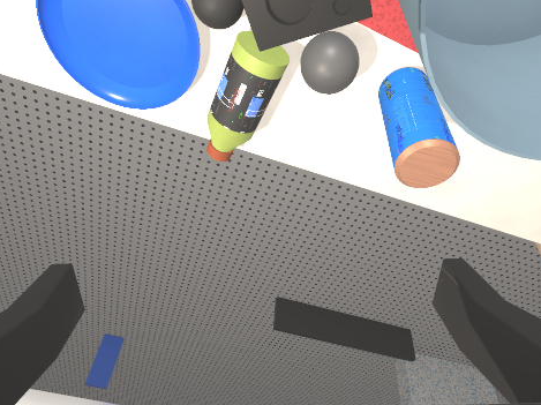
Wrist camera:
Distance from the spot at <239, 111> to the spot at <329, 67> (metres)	0.10 m
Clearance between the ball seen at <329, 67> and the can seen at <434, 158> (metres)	0.04 m
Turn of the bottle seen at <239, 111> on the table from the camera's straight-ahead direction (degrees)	19°
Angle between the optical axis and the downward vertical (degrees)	44°
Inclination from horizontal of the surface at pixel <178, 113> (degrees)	0°
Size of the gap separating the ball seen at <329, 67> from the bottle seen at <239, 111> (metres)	0.01 m
